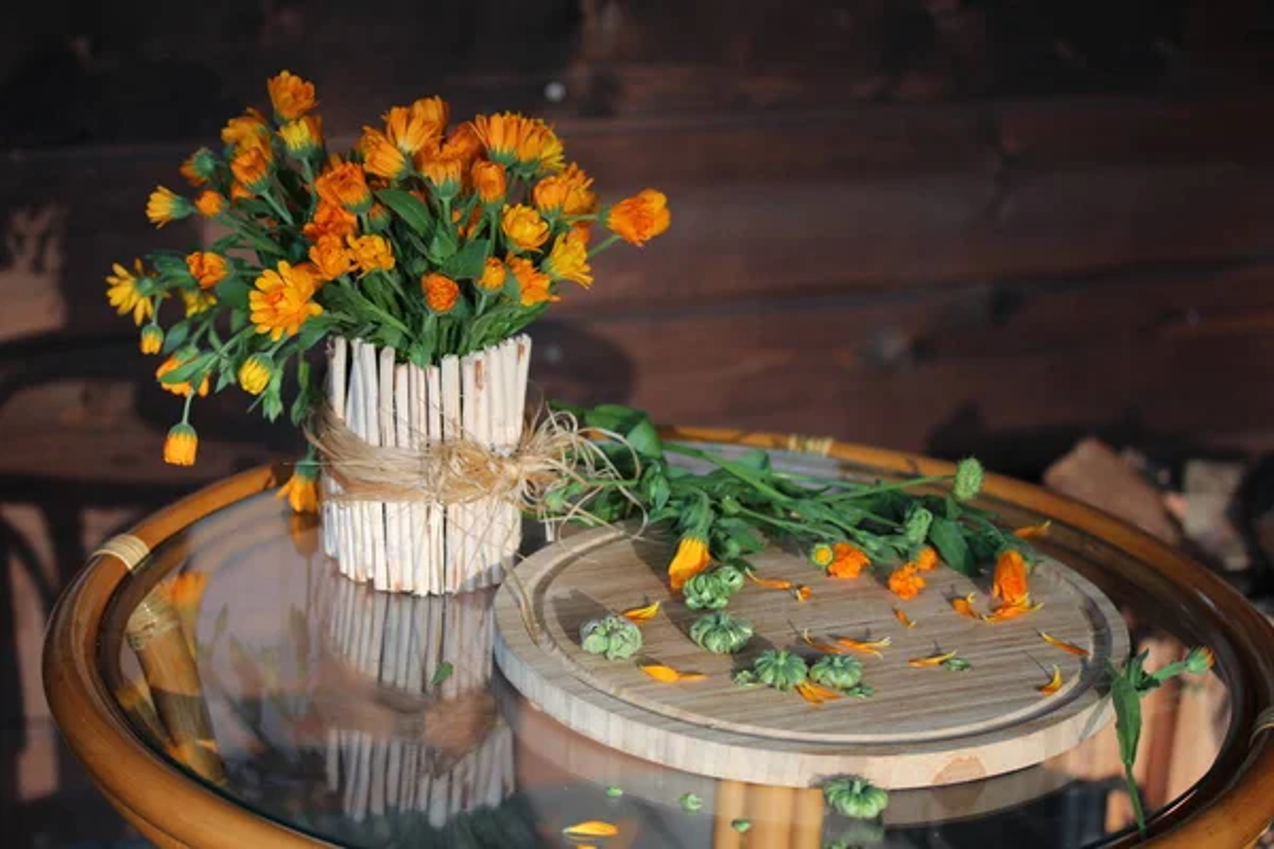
the yellow calendula flower seen at 283,300 span across:
1.6 inches
width of the bouquet of calendula flowers seen at 362,249 in scene:
10.9 inches
the wooden stick vase seen at 417,425 - width:
3.8 inches
real length of the jute string on stems seen at 472,470:
6.2 inches
